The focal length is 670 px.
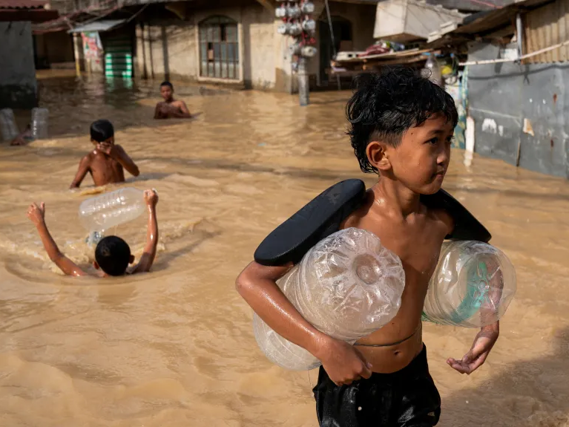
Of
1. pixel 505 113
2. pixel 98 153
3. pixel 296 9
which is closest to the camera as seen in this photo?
pixel 98 153

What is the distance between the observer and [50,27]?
81.8ft

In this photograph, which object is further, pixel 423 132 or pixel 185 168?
pixel 185 168

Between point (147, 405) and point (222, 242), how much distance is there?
2534 millimetres

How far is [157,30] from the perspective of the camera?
22546mm

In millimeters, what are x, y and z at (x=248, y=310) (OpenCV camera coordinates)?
(-237, 633, 4359)

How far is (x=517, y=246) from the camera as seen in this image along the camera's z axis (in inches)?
209

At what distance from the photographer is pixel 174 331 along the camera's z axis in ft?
13.3

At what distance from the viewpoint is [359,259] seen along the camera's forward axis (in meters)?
1.87

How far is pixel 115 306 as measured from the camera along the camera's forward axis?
4393 mm

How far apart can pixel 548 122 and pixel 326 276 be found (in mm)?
6482

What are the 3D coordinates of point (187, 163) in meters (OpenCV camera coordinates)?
(-1.30, -0.67, 8.96)

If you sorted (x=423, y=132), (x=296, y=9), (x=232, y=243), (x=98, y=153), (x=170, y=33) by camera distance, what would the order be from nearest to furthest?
(x=423, y=132)
(x=232, y=243)
(x=98, y=153)
(x=296, y=9)
(x=170, y=33)

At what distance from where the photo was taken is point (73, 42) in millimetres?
30132

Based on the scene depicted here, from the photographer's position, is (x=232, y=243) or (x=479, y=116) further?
(x=479, y=116)

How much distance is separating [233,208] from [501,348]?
3.48 metres

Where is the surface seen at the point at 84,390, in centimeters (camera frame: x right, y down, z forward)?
(-101, 89, 335)

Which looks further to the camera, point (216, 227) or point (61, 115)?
point (61, 115)

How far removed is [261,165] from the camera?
8676mm

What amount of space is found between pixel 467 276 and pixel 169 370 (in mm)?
1916

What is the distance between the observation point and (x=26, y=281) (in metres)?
4.84

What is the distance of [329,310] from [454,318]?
2.13 feet

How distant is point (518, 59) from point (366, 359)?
6547mm
